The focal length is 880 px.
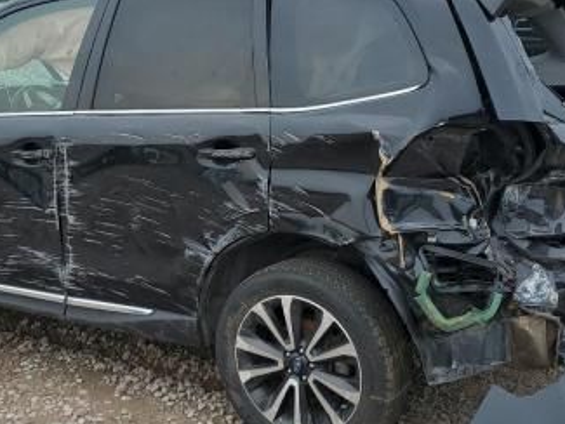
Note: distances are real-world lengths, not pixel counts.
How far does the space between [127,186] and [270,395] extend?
1.00 m

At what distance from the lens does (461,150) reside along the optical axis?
119 inches

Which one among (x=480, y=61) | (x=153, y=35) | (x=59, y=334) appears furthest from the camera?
(x=59, y=334)

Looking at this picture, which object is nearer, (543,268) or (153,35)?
(543,268)

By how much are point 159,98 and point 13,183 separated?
0.84 metres

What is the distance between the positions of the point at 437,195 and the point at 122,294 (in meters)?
1.40

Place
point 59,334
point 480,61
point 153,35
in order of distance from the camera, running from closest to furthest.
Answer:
point 480,61 → point 153,35 → point 59,334

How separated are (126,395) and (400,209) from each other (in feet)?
5.24

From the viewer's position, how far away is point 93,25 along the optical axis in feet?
12.2

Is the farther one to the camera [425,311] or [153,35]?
[153,35]

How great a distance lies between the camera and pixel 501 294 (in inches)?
118

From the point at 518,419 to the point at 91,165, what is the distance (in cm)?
191

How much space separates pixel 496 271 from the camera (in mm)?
2994

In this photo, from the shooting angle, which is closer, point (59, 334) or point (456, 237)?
point (456, 237)

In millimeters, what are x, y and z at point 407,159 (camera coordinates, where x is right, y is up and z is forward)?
(422, 179, 2989)

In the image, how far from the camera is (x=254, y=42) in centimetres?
334

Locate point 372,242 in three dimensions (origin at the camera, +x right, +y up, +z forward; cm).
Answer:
(31, -10, 302)

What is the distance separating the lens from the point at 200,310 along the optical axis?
3.46 meters

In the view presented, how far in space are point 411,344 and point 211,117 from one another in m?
1.13

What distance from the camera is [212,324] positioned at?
3499 millimetres

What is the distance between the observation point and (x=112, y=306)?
3.66m

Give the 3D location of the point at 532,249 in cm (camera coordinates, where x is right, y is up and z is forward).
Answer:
(85, -13, 301)

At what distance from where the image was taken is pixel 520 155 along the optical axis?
3.04 metres
